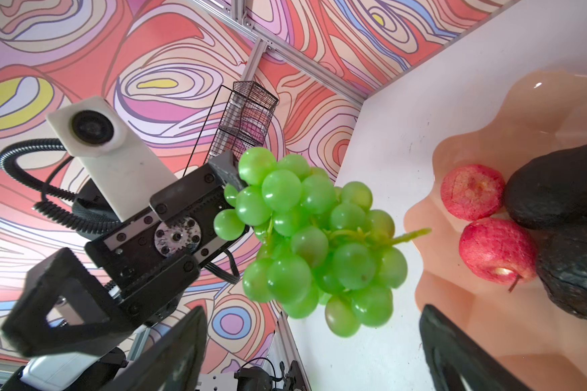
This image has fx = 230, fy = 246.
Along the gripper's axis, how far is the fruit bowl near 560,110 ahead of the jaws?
14.7 cm
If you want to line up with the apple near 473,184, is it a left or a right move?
Right
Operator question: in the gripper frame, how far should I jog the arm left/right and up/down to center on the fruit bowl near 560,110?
23.0 cm to the right / 5.5 cm up
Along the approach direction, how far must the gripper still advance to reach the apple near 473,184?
14.1 cm
